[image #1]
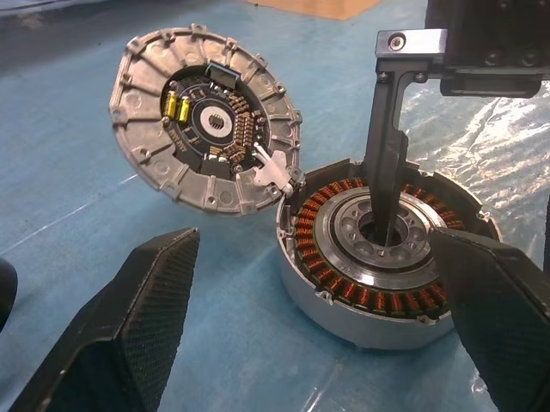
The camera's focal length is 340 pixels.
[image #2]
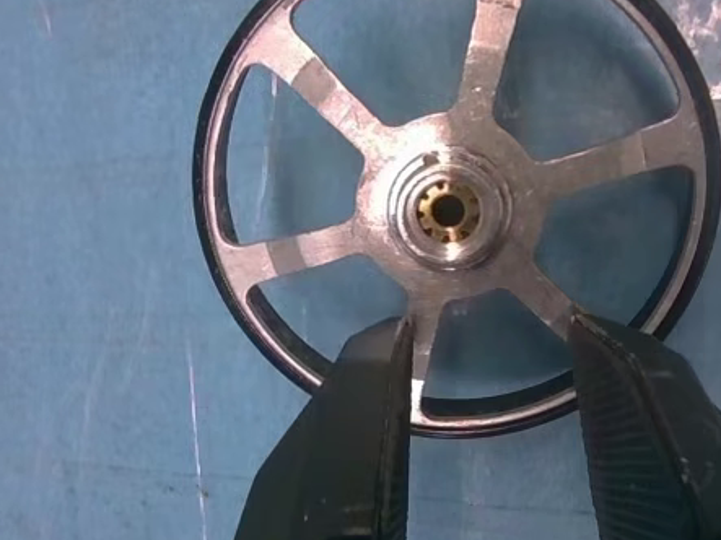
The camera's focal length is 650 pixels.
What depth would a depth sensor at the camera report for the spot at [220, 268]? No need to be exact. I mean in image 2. 5 inches
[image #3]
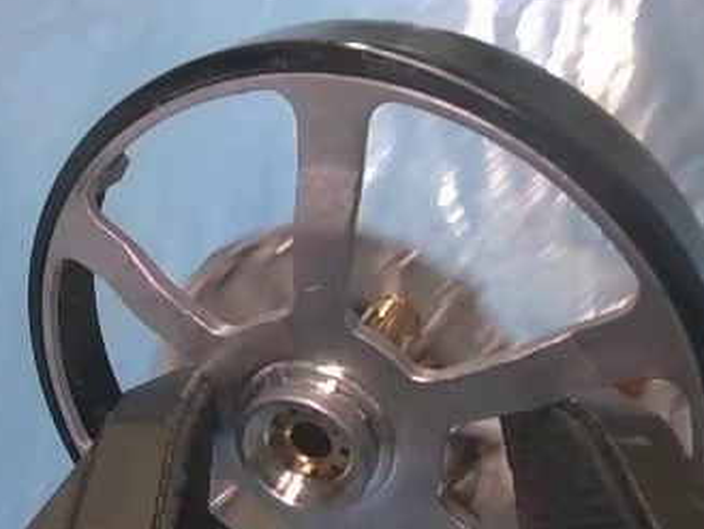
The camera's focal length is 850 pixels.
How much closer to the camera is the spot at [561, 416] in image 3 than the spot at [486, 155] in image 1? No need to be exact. 6 inches
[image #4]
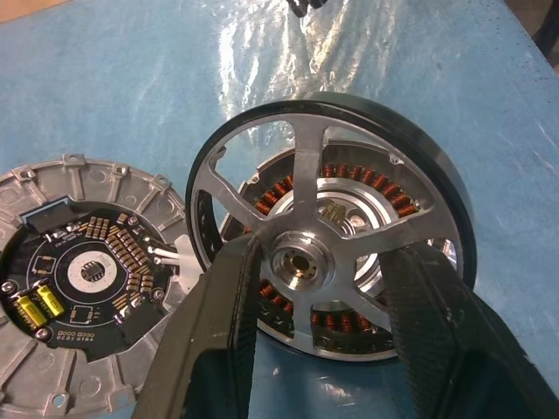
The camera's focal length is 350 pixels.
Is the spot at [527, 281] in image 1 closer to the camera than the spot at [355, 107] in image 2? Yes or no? Yes
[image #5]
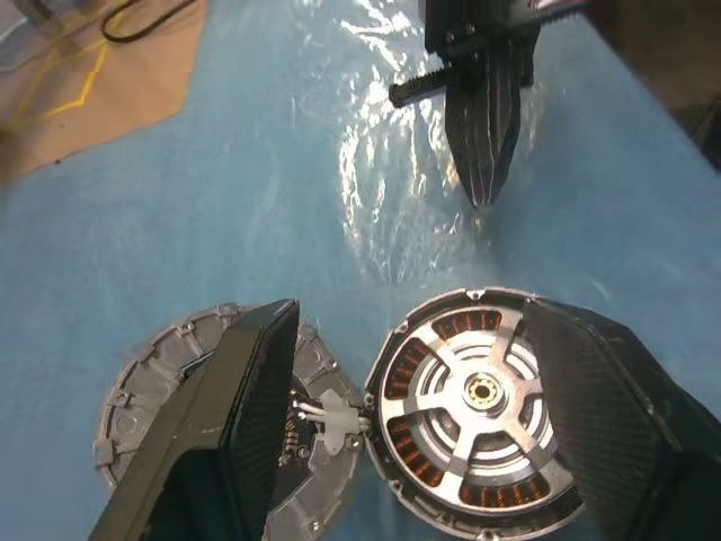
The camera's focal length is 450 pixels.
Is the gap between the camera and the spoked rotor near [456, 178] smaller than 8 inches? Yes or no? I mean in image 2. Yes
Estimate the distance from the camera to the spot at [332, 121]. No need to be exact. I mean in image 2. 4 inches
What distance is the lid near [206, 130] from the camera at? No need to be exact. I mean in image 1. 6 inches
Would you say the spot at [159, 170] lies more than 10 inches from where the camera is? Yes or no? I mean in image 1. No
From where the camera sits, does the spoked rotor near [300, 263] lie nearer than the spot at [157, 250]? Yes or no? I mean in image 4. Yes
